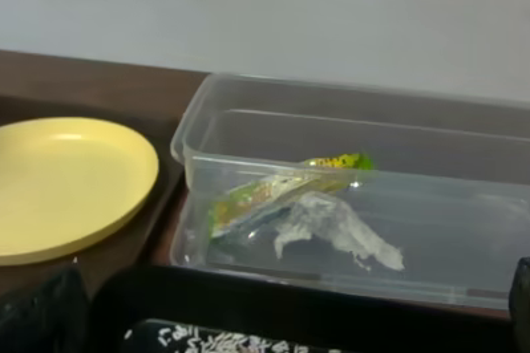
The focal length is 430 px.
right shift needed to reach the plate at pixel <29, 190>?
No
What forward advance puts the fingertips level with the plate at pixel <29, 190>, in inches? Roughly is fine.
9 in
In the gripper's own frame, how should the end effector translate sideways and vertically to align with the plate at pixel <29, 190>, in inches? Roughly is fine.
Left: 9 in / down: 4 in
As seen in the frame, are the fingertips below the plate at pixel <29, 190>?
Yes
